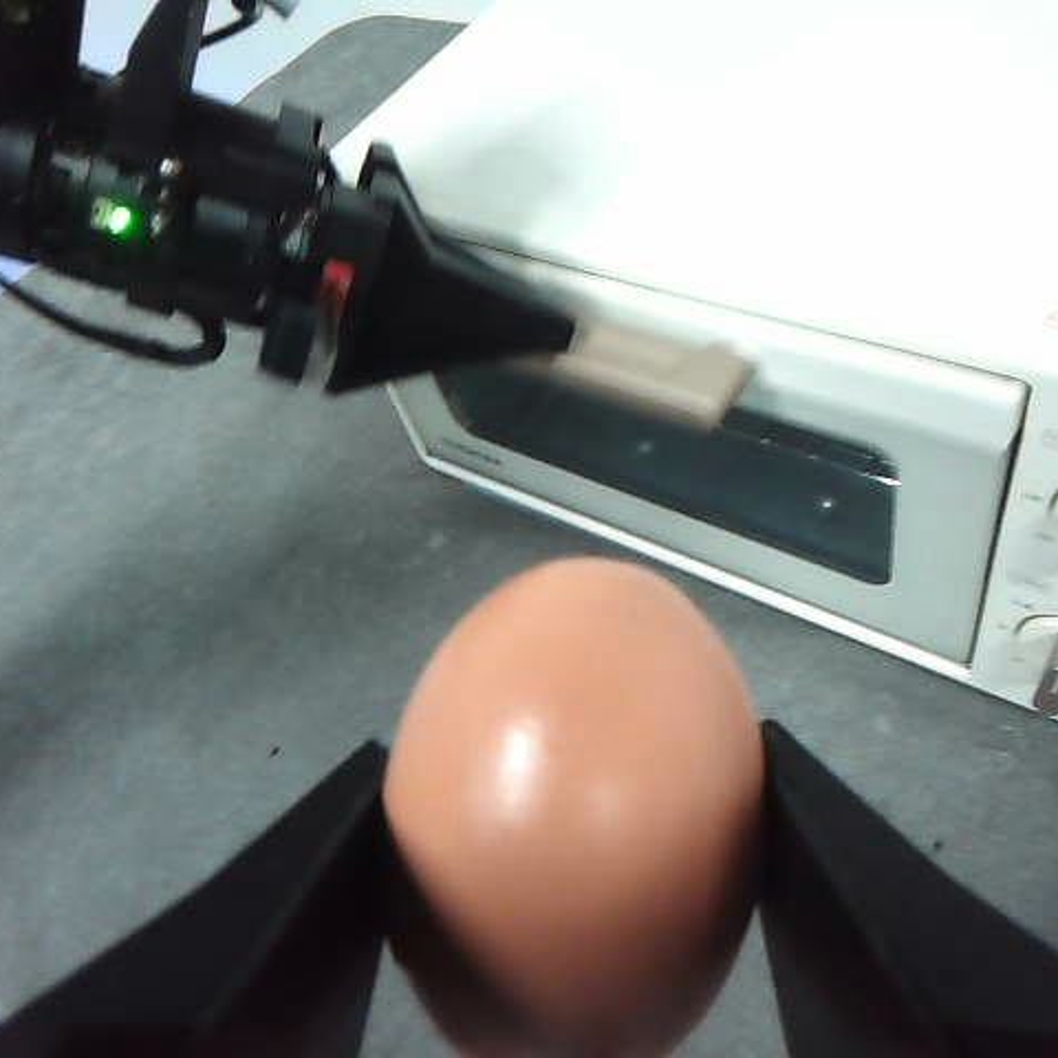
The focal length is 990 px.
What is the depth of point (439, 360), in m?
0.336
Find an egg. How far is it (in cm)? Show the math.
Location: (576, 781)
Edge pixels: (386, 806), (759, 806)
Size in pixels = 759 − 386 = 373 px
True size ≈ 3.8 cm
Distance from the camera = focal length × true size ÷ size in pixels = 990 × 3.8 ÷ 373 = 10.1 cm
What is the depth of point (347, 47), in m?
0.958
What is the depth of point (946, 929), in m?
0.076
